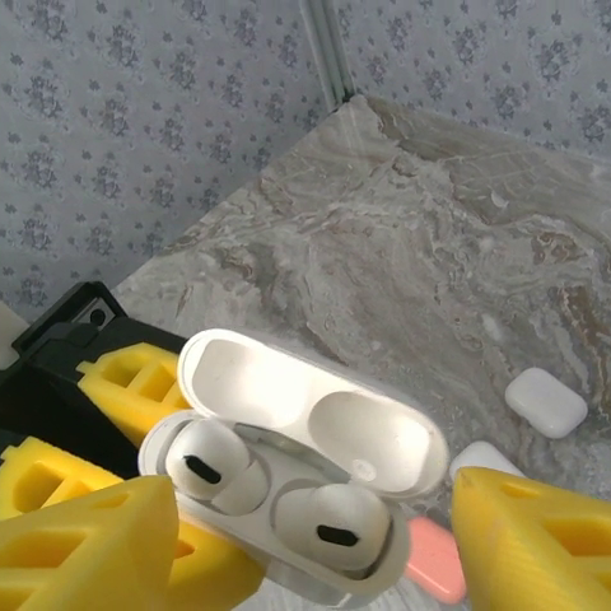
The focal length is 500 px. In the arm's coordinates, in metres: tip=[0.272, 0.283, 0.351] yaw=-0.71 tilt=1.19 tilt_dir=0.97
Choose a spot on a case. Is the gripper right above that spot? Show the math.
Case: at (320, 407)
Spot straight below the gripper: (318, 499)
Offset right in the image ~ 0.002 m
Offset up in the image ~ 0.014 m
Image right, in the arm's axes = (cos(yaw), sin(yaw)) = (cos(-0.71), sin(-0.71)) = (0.758, -0.652)
Image up, in the arm's axes = (-sin(yaw), cos(yaw)) = (0.652, 0.758)
Move = offset right * image right + offset up * image up = 0.002 * (0.758, -0.652) + 0.014 * (0.652, 0.758) = (0.011, 0.009) m
New position = tip + move = (0.272, 0.283) + (0.011, 0.009) = (0.283, 0.292) m
Length of the move = sqrt(0.011**2 + 0.009**2) = 0.014 m
Lined up (within 0.02 m)? 0.014 < 0.02, so yes
